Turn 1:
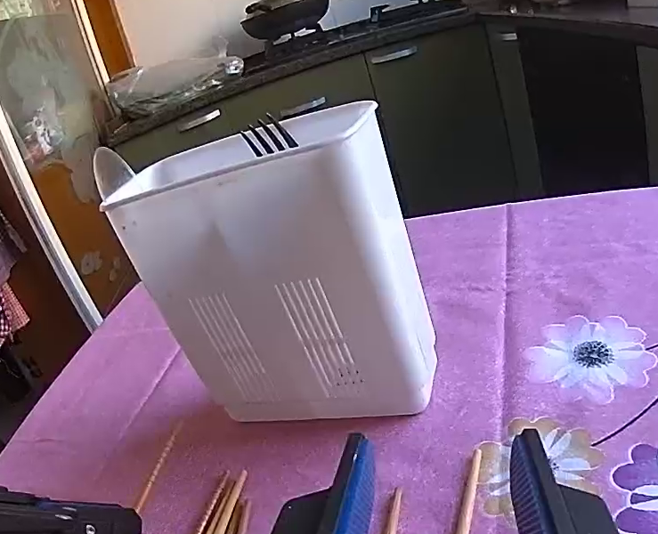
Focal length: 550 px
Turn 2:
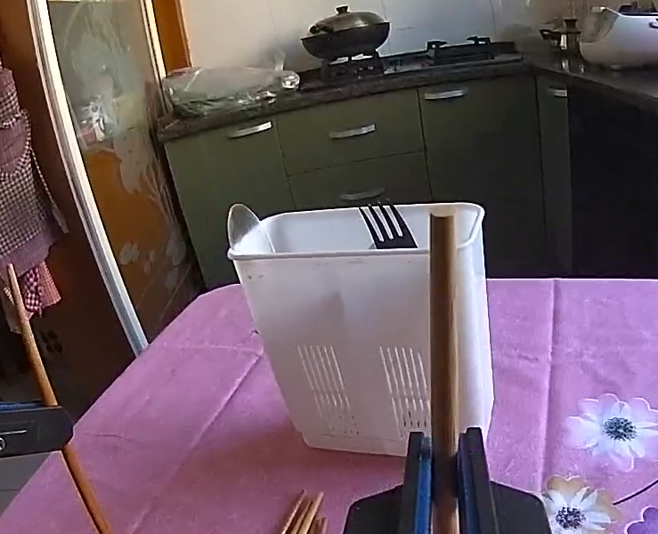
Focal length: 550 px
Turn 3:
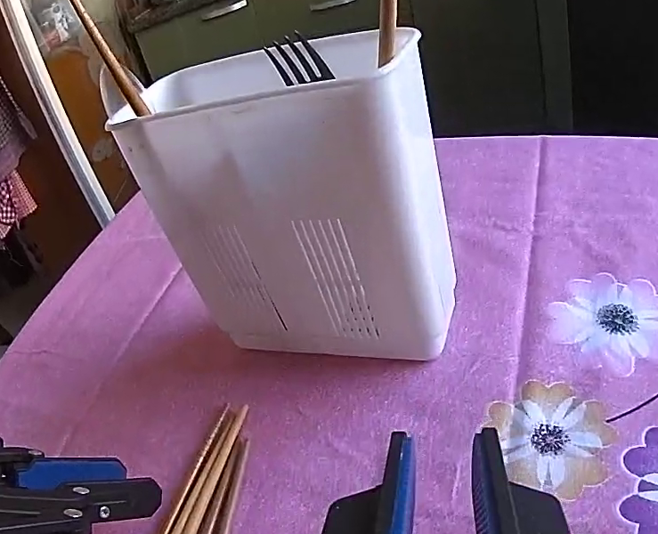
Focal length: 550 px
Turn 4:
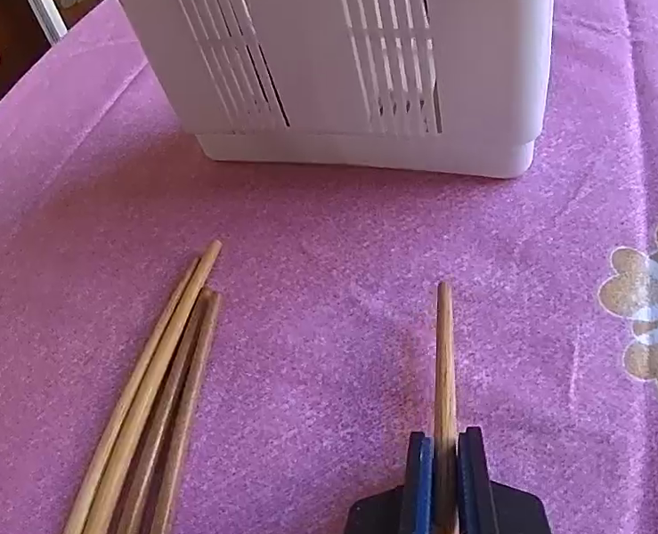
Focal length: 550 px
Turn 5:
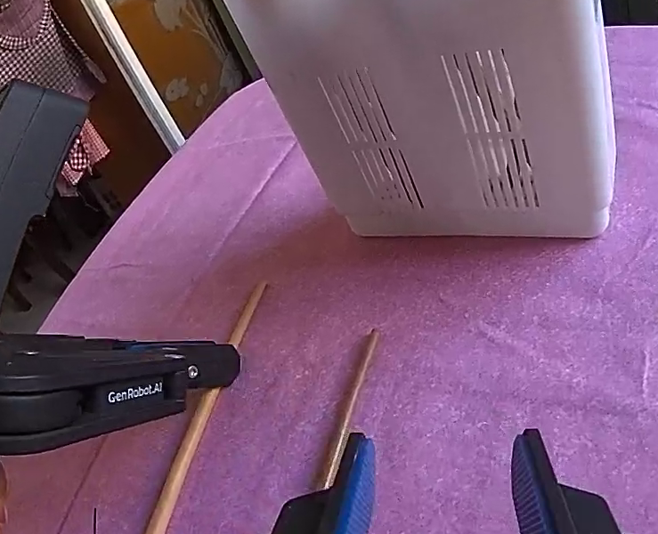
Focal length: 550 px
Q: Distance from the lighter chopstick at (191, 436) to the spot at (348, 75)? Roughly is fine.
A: 169 mm
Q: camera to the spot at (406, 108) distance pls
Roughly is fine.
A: 208 mm
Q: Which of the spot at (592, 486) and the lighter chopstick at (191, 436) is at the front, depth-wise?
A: the spot at (592, 486)
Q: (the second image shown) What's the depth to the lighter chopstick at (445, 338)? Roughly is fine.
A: 109 mm
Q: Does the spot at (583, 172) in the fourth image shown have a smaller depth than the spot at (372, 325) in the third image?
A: yes
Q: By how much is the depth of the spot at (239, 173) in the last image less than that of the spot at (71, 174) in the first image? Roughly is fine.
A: 1070 mm
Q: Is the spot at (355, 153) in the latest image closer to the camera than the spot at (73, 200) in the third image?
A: yes
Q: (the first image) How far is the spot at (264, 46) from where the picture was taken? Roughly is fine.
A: 1884 mm
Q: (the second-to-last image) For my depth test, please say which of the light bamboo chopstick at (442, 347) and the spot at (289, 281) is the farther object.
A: the spot at (289, 281)
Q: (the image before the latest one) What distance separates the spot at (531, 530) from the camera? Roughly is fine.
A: 81 mm
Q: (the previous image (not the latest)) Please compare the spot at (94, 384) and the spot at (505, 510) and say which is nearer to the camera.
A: the spot at (505, 510)
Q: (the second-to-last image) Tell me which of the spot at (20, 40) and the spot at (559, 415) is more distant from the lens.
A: the spot at (20, 40)
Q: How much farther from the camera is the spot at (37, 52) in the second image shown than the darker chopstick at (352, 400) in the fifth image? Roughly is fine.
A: 910 mm
